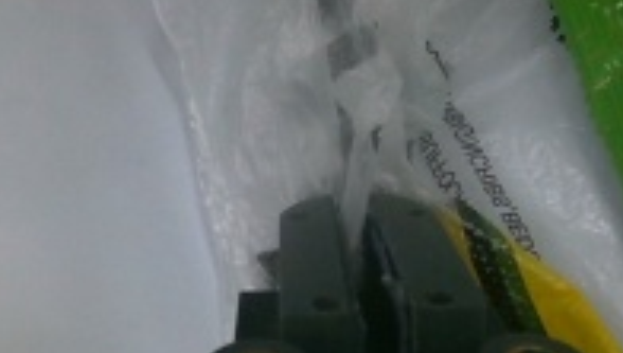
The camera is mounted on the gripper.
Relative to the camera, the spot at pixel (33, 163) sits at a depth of 14.1 cm.
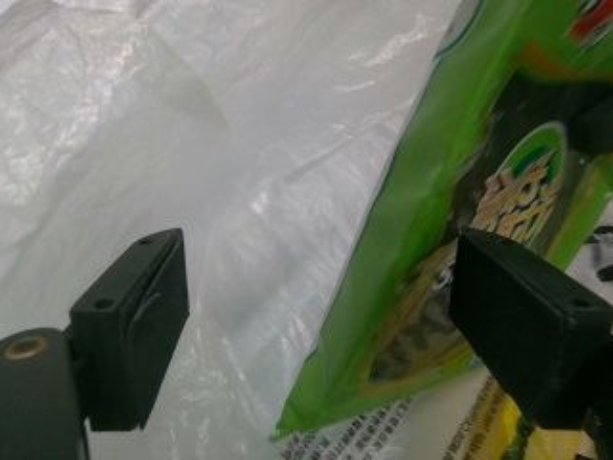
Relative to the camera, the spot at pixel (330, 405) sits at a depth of 12.8 cm.
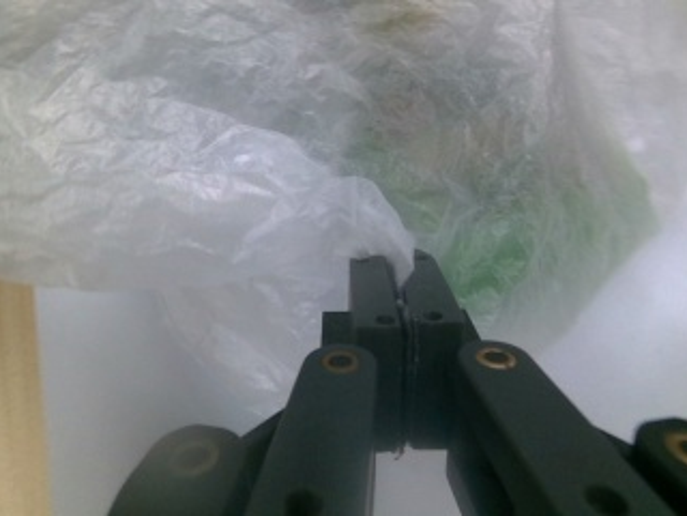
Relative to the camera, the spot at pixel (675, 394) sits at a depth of 16.8 cm.
